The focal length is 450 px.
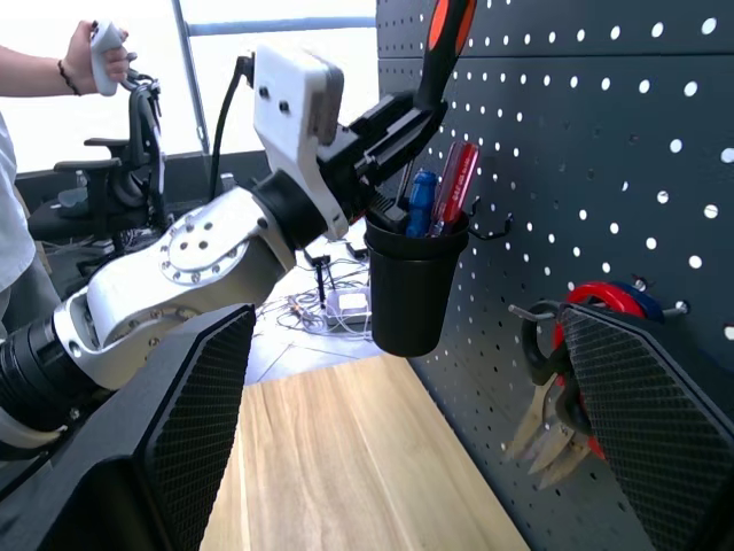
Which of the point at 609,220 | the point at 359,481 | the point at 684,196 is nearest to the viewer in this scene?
the point at 684,196

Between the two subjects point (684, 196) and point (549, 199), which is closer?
point (684, 196)

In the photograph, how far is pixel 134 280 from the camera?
21.9 cm

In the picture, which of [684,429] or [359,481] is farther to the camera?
[359,481]

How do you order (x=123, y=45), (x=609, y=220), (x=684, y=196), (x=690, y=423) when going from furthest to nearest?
(x=123, y=45) > (x=609, y=220) > (x=684, y=196) > (x=690, y=423)

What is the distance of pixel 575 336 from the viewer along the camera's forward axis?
101mm

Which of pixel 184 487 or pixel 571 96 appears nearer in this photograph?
pixel 184 487

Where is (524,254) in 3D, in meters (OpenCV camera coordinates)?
(0.112, -0.014, 0.312)

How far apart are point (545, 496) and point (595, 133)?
277 mm

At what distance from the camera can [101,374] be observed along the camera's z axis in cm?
21.9

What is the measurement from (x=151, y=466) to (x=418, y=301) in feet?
0.924

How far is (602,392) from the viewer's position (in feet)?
0.293

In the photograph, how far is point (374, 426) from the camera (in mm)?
528

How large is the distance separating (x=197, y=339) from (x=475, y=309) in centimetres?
35.2

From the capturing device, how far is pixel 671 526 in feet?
0.229

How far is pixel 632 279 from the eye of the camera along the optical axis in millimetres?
225

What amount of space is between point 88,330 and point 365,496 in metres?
0.323

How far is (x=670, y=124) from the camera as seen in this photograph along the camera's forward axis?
19.0 centimetres

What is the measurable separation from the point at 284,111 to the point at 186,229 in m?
0.079

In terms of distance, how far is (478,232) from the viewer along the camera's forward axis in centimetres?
36.9

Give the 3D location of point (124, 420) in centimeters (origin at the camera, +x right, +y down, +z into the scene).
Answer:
(-3.3, 2.0, 6.2)

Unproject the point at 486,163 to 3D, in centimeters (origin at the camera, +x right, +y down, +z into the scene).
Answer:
(9.3, -8.3, 33.7)

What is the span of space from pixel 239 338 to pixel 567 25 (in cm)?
24.4
